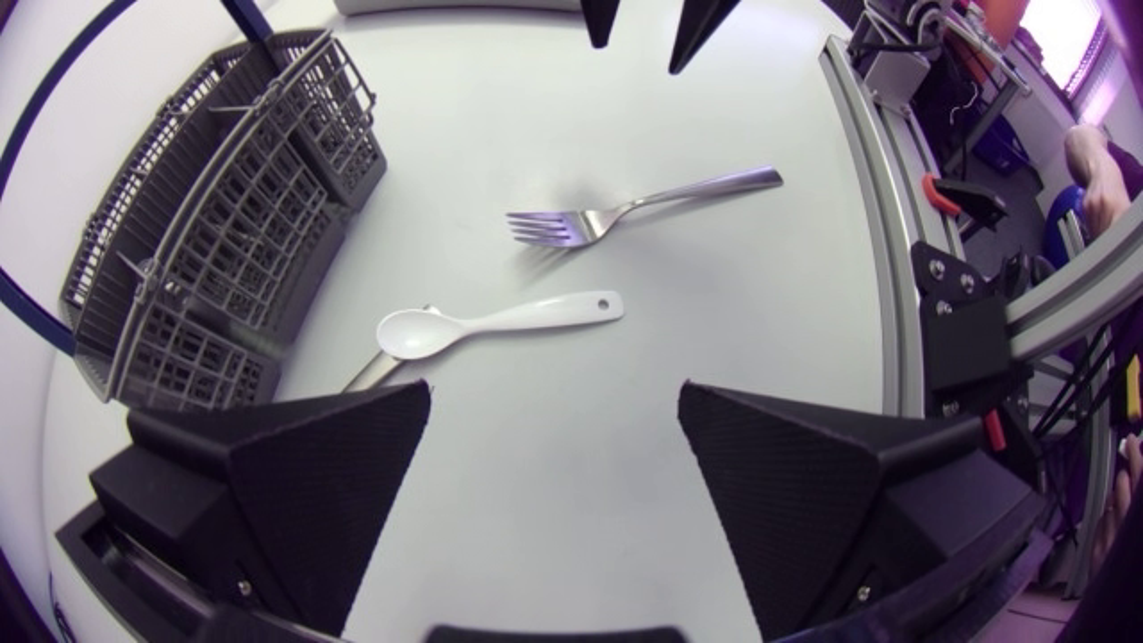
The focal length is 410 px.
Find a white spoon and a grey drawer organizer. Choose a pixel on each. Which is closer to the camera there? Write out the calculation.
White spoon: at (418, 333), depth ≈ 20.4 cm
Grey drawer organizer: at (252, 170), depth ≈ 14.8 cm
Depths: 14.8 < 20.4
Answer: grey drawer organizer
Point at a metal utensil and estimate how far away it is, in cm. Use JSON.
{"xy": [574, 229], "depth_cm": 23.4}
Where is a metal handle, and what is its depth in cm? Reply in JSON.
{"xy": [759, 177], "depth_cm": 25.3}
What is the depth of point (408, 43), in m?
0.338
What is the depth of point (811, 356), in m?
0.202
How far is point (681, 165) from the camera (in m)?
0.259
